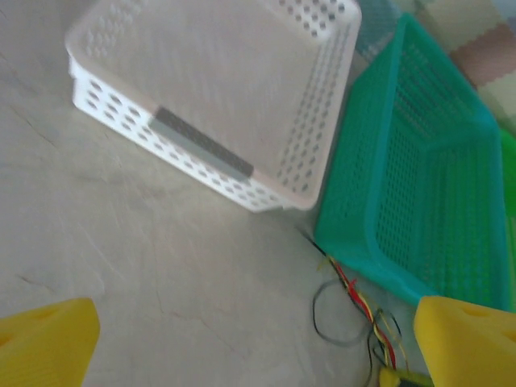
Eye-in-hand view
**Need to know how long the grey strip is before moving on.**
7.6 centimetres

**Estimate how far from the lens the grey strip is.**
20.7 centimetres

